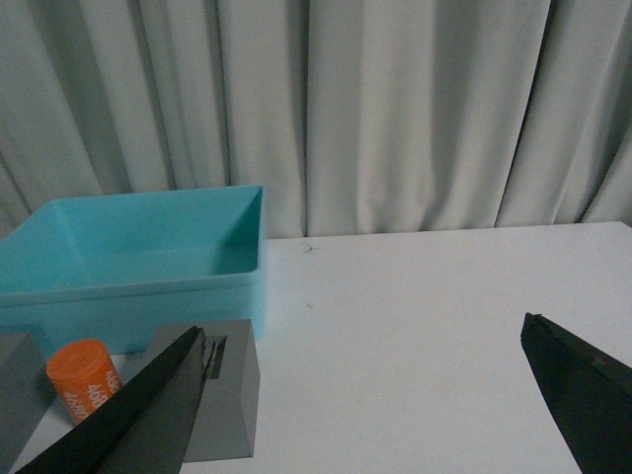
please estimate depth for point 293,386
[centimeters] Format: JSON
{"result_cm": 40.1}
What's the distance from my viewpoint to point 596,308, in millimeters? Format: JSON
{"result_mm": 486}
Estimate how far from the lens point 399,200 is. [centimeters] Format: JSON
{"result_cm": 63.2}
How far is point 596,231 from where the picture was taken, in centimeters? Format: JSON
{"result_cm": 64.2}
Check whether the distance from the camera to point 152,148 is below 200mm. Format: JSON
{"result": false}
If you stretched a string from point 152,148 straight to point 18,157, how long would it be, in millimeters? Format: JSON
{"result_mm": 187}
